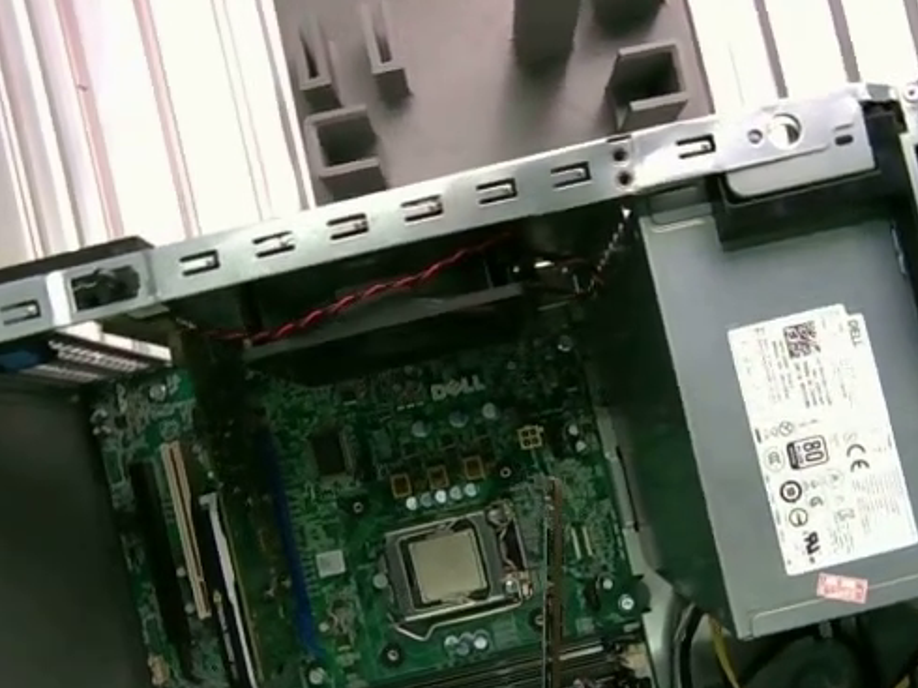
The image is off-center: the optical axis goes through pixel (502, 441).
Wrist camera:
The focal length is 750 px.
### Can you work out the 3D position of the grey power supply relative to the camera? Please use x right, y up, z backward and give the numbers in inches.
(3.4, 0.1, -9.0)

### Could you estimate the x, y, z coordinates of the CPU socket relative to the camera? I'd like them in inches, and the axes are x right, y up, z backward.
(-0.9, -2.5, -14.3)

